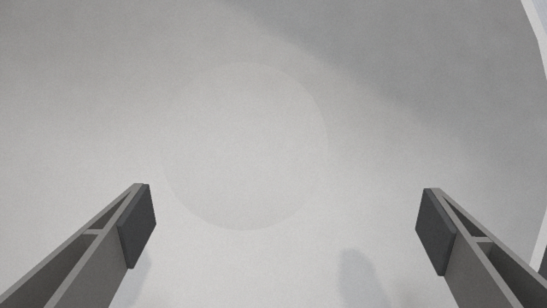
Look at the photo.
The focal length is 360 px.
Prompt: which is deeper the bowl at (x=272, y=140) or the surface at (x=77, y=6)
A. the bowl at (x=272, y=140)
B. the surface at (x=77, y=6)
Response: A.

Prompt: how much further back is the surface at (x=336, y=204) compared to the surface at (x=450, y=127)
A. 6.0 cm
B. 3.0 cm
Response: B.

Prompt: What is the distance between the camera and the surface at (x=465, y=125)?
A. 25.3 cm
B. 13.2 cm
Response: B.

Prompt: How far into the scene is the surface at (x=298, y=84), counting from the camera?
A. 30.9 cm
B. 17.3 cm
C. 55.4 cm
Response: B.

